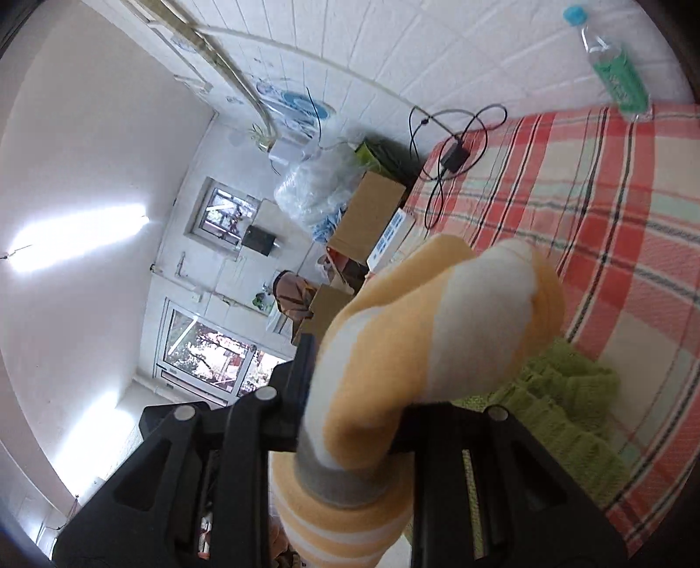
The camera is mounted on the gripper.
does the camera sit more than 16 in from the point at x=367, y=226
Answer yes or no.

Yes.

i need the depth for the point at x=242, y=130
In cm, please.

Around 180 cm.

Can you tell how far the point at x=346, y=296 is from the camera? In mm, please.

Around 1058 mm.

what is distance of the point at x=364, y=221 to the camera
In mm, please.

Around 945 mm.

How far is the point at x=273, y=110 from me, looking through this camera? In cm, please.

Around 116 cm.

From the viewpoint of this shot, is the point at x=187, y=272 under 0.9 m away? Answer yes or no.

No.

